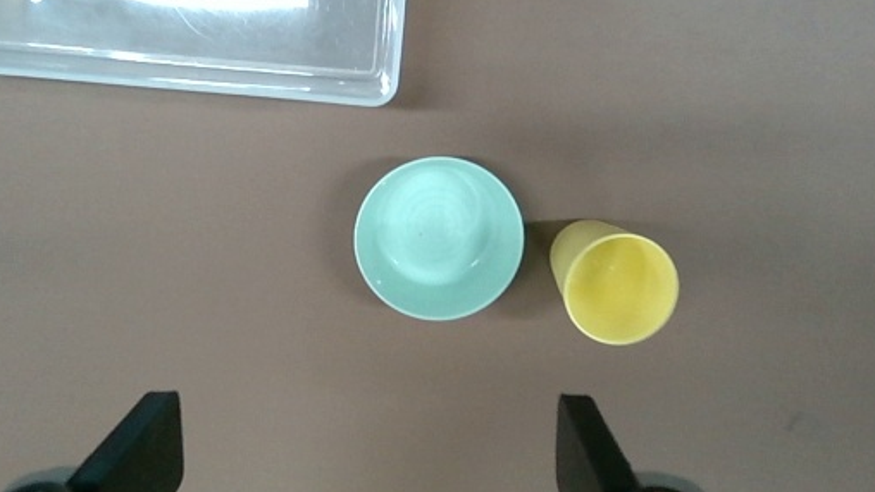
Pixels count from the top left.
[request] Which side of centre, right or left, is the only one the cup is present in?
1: right
2: left
[reply] 1
[request] Would a gripper entering from the left border of the photo reach the cup sooner than one entering from the right border?
1: no
2: yes
[reply] 1
